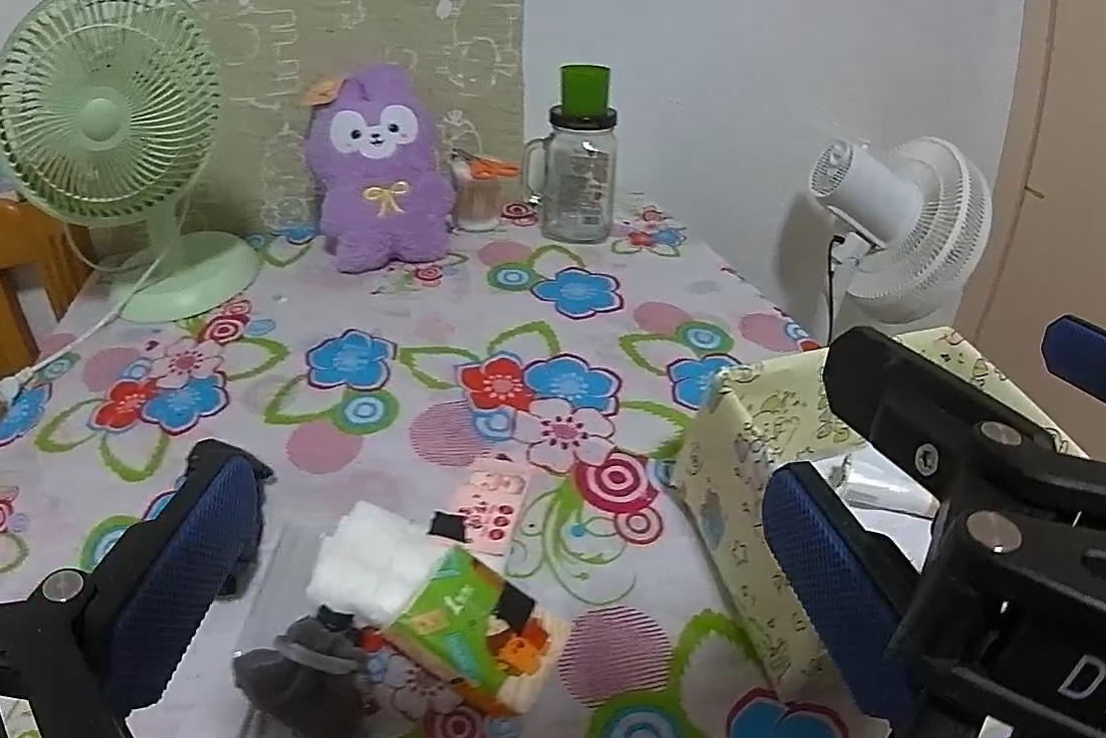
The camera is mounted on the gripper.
(1) If this photo were converted to a disparity image with closer points shown lighter, which would be darker, the purple plush toy or the white tissue pack? Answer in JSON.
Solution: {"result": "the purple plush toy"}
(2) In a re-render with exponential distance fog, which would show stronger contrast, the purple plush toy or the pink card at <495, 507>? Answer in JSON.
Solution: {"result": "the pink card"}
(3) Which would survive longer if the image were gradually cropped from the left: the grey pom-pom or the pink card at <495, 507>? Answer in JSON.
Solution: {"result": "the pink card"}
(4) Poking the pink card at <495, 507> so it drifts away from the green desk fan: left or right side, as the camera sees it? Answer in JSON.
Solution: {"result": "left"}
(5) If the pink card at <495, 507> and the grey pom-pom were towed in a line straight toward the camera, would the grey pom-pom be in front? Answer in JSON.
Solution: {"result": "yes"}
(6) If the grey pom-pom and the green desk fan were lined up directly in front of the lens without changing how far each is from it, which would be at least partly hidden, the grey pom-pom or the green desk fan? Answer in JSON.
Solution: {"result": "the green desk fan"}
